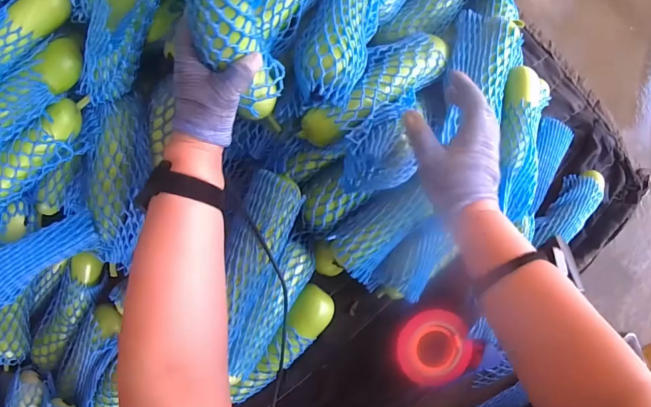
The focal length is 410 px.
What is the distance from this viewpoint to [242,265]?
0.467 meters

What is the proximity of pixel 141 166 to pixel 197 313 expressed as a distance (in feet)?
0.669

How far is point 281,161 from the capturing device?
51.9 centimetres

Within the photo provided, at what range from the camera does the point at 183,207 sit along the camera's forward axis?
1.160 feet

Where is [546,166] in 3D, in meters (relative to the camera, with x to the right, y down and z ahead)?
(0.399, -0.071, 0.668)

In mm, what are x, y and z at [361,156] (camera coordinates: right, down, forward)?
(38, -51, 441)

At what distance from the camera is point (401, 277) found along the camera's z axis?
1.803ft

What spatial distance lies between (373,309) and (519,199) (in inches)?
11.16

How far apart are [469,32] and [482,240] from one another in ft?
1.049

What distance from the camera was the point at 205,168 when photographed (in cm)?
37.6

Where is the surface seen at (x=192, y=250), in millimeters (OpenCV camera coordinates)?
(-120, 40, 350)

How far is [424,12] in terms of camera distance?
54.8cm

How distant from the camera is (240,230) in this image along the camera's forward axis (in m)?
0.478

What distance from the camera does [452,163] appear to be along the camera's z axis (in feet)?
1.210

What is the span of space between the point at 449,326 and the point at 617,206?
46.4 cm

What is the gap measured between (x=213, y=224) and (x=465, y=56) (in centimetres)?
39.3

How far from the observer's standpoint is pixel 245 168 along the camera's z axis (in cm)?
55.2
